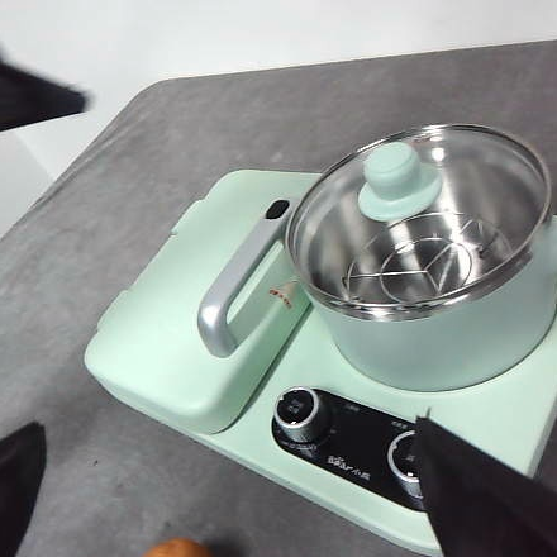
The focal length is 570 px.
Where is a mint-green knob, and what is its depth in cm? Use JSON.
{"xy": [403, 186], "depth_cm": 32.5}
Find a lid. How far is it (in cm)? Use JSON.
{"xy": [423, 247], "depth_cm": 40.2}
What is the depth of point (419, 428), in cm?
12.0
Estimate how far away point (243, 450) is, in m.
0.404
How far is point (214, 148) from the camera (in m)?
0.806
